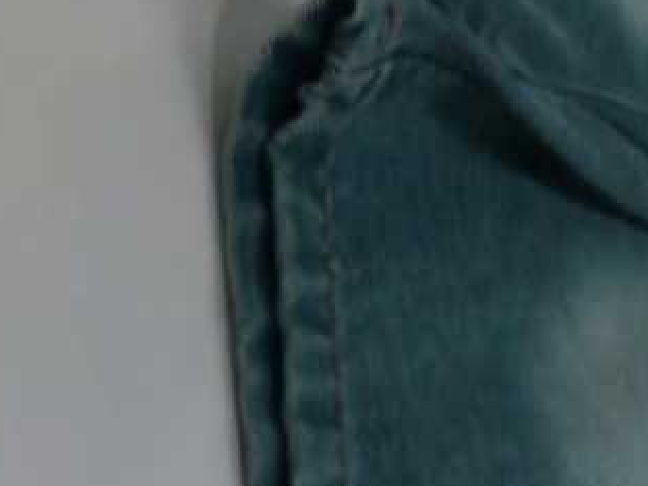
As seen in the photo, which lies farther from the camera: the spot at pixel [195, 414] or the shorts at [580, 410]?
The shorts at [580, 410] is the more distant one.

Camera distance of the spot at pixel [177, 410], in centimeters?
I'd say 20.9 centimeters.

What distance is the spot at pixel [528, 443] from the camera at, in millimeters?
Somewhere near 282 millimeters.

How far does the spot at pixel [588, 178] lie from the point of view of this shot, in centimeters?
Estimated at 29.9 centimeters.

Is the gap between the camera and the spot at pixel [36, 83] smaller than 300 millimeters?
Yes.

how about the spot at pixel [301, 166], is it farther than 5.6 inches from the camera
Yes.

